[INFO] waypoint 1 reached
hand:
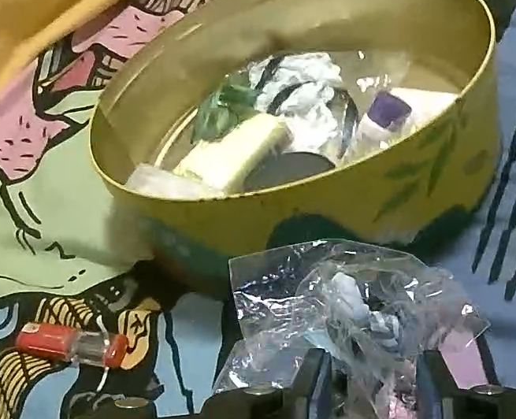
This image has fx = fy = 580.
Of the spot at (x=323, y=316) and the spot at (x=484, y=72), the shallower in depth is the spot at (x=323, y=316).
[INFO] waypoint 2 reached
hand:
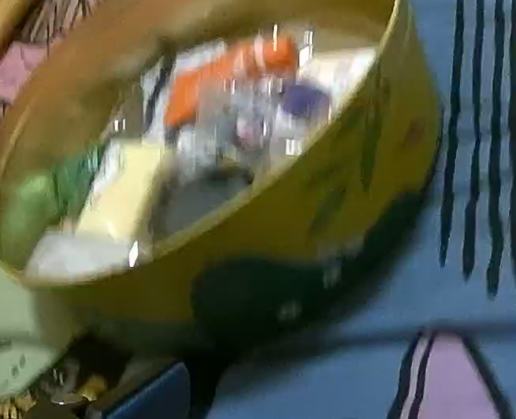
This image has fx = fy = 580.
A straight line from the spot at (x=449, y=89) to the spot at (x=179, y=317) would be 188 mm long.
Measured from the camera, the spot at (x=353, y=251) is 255 mm away.
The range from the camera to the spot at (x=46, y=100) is 396 mm.
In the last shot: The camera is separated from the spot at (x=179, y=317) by 251 mm.
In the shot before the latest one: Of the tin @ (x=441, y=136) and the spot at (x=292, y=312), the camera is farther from the tin @ (x=441, y=136).
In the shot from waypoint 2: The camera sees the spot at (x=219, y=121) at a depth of 314 mm.
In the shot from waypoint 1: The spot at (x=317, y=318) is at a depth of 139 mm.
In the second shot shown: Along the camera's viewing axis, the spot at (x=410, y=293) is 250 mm out.
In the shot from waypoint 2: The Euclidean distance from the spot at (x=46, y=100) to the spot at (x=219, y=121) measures 158 mm.
